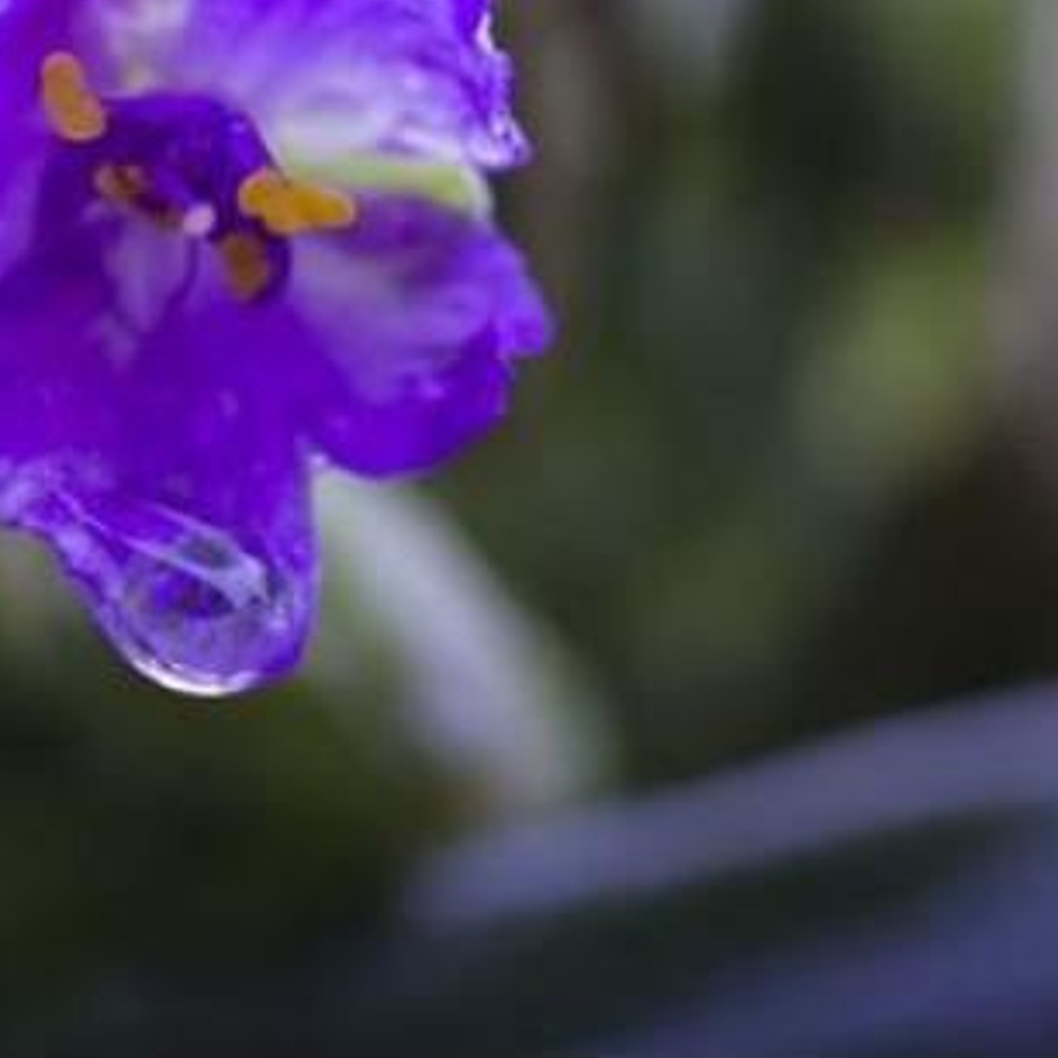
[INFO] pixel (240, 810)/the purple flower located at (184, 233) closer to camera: The purple flower located at (184, 233).
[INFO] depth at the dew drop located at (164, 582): 0.136 m.
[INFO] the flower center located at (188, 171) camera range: 0.149 m.
